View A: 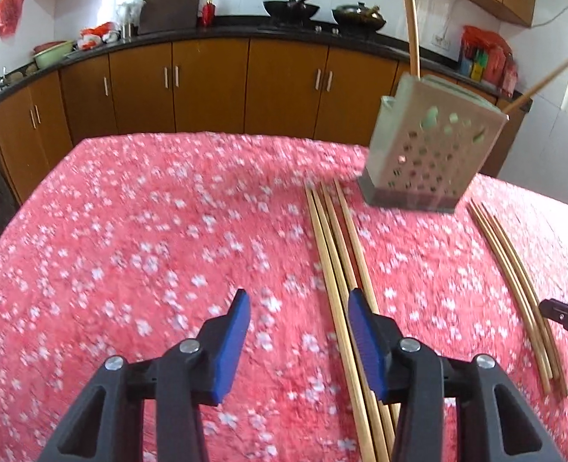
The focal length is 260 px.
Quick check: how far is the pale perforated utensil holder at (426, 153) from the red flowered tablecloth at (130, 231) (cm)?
Around 29.2 centimetres

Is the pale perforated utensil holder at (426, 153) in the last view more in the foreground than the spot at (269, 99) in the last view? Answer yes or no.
Yes

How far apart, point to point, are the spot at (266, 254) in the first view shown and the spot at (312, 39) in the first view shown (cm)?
Around 123.5 centimetres

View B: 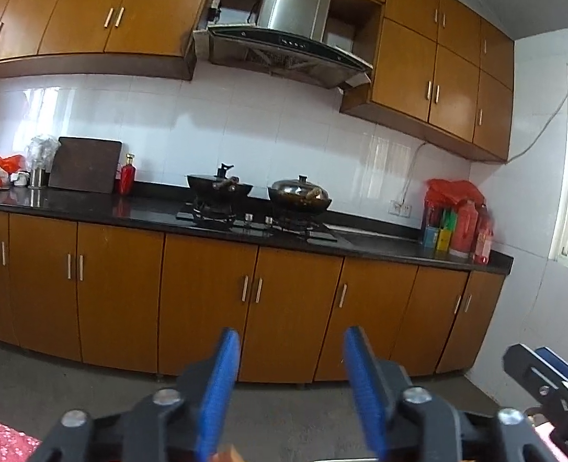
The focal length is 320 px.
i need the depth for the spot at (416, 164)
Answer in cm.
Around 203.2 centimetres

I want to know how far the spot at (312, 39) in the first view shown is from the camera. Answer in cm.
Around 101.1 centimetres

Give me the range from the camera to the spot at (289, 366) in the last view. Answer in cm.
Around 144.7 centimetres

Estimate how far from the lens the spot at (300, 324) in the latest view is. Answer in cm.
Around 141.2 centimetres

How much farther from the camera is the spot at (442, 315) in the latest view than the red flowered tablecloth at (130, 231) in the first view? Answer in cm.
137.6 centimetres

